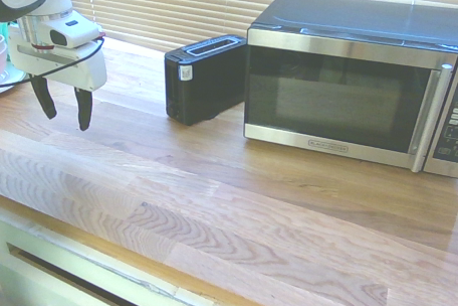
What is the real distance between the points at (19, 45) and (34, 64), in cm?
4.2
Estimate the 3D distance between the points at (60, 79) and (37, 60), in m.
0.054
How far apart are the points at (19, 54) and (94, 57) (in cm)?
16.6
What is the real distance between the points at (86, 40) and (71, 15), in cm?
5.6
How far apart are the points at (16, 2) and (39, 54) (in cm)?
16.1
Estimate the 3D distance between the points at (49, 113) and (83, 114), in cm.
9.7
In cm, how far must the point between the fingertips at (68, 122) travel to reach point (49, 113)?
4.3
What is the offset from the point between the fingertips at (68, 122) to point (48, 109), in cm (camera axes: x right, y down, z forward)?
-3.8, -2.5, 0.1
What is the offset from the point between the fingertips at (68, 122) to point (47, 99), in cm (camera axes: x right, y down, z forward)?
-3.7, -4.4, -0.8
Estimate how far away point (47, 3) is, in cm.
60.2
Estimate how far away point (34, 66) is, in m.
0.696
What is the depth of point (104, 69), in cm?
66.3
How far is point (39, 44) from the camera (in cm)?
64.4
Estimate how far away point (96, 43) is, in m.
0.650
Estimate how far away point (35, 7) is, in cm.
56.3
